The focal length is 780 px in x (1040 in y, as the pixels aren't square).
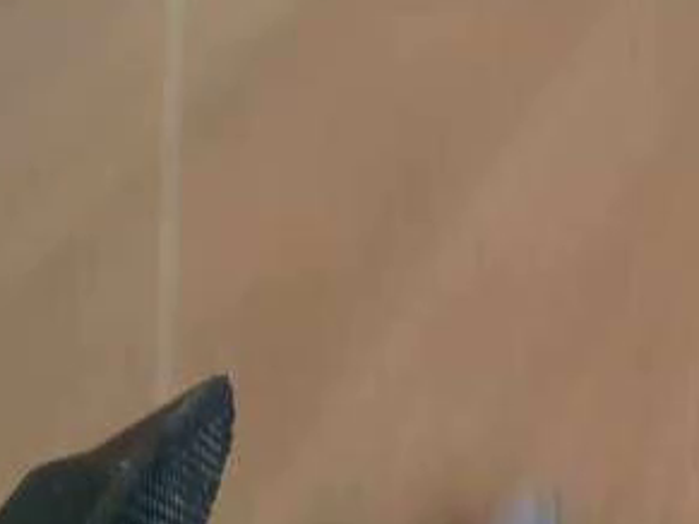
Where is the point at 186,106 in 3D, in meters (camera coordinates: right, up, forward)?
(-0.075, 0.054, 0.400)

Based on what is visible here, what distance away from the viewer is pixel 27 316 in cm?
35.0

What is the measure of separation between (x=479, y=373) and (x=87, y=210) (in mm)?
185

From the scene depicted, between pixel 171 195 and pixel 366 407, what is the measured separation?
12.4cm

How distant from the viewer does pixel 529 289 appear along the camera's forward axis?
32.6 cm

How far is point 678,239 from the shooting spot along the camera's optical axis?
32.9cm

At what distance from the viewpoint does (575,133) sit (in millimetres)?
364

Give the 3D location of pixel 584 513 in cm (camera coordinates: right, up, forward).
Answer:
(8.8, -7.0, 27.6)

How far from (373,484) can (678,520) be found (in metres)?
0.115

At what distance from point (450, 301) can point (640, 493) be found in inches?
3.90

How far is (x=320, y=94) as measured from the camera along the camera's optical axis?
1.293ft

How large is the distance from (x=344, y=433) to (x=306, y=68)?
157 millimetres

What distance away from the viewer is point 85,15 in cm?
43.9

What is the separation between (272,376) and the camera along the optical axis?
0.322 metres

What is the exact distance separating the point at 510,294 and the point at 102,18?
9.54 inches

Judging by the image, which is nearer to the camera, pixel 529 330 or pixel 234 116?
pixel 529 330

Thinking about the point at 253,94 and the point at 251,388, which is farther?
the point at 253,94

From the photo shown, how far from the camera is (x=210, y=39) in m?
0.420

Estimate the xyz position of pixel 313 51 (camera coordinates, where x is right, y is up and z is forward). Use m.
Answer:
(-0.016, 0.077, 0.408)

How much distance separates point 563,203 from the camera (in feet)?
1.135
